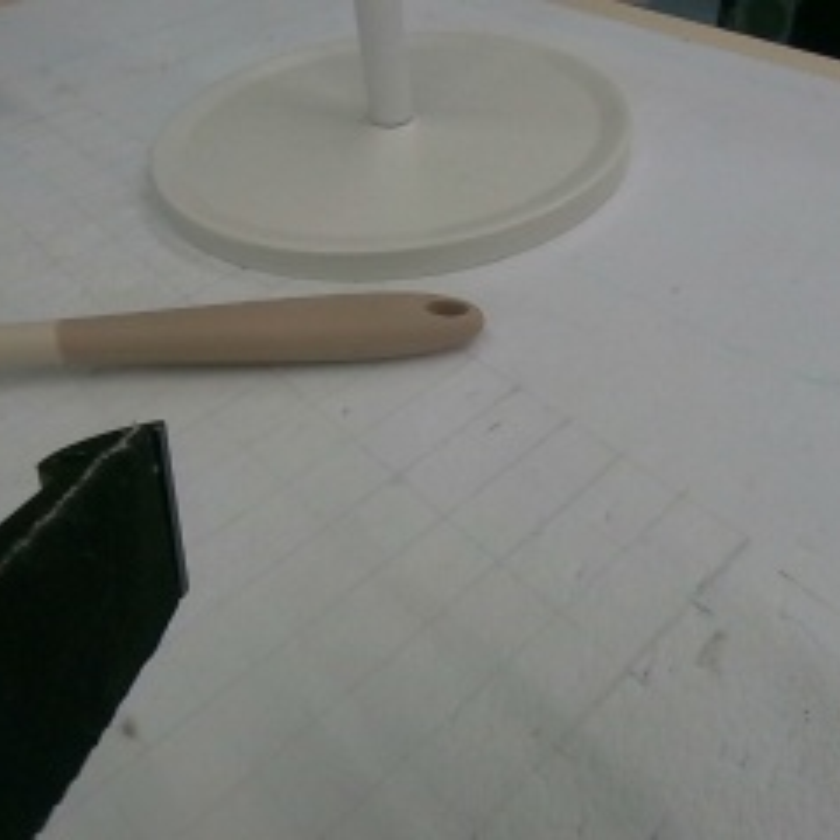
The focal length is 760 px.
What is the true length of the handle located at (383, 323), not its size in pixels? Roughly is fine.
=> 13cm
How wide should I open the fingers to get around the handle located at (383, 323)? Roughly is fine.
=> 2cm
i need the depth for the handle located at (383, 323)
Roughly is fine.
=> 23cm
